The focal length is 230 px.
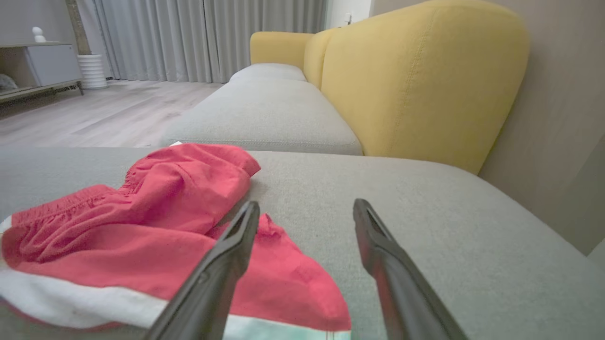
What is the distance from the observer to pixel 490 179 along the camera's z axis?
612 millimetres

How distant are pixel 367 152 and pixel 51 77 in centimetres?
288.8

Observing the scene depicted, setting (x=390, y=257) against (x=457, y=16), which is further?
(x=457, y=16)

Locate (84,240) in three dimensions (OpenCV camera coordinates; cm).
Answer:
(-16.1, 3.8, 16.7)

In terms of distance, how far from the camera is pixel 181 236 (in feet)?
0.56

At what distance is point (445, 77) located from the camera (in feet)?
1.61

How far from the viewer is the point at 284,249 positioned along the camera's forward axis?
215 millimetres

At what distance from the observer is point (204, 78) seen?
332.3 cm

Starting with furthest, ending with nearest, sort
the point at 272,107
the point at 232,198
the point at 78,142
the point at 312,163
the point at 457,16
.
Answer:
the point at 78,142 > the point at 272,107 > the point at 457,16 > the point at 312,163 > the point at 232,198

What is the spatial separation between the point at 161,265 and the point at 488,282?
28.1 cm

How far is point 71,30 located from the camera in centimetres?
243.9

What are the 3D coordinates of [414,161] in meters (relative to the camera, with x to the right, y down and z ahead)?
(0.233, -0.059, 0.486)

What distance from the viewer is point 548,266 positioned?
241mm

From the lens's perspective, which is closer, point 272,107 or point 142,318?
point 142,318

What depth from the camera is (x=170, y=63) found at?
3.18 meters

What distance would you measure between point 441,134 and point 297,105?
0.46 metres

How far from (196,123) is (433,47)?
1.923ft

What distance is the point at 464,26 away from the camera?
0.46 m

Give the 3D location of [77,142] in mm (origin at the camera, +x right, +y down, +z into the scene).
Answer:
(-1336, -280, 1336)

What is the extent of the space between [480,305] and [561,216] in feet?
1.55

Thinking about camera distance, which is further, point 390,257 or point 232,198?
point 232,198

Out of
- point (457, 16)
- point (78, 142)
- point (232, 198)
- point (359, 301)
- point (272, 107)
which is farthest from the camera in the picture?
point (78, 142)

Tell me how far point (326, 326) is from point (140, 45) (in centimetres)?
414.6
